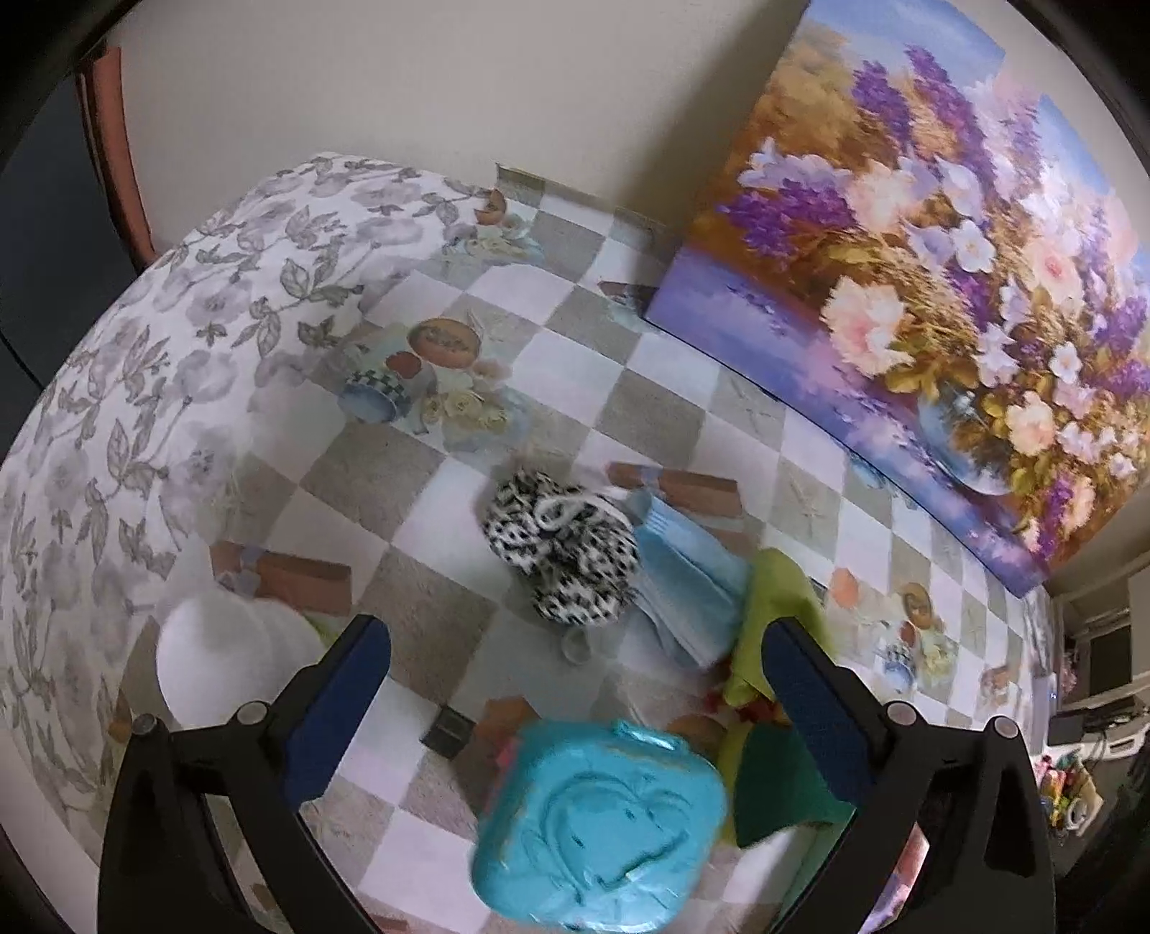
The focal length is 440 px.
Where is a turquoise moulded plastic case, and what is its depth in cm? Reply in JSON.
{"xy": [596, 835], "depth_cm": 11.3}
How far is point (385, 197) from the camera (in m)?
0.34
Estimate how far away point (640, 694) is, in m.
0.22
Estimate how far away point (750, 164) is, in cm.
22.0
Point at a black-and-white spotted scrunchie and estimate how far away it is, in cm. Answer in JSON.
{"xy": [568, 539], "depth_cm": 21.6}
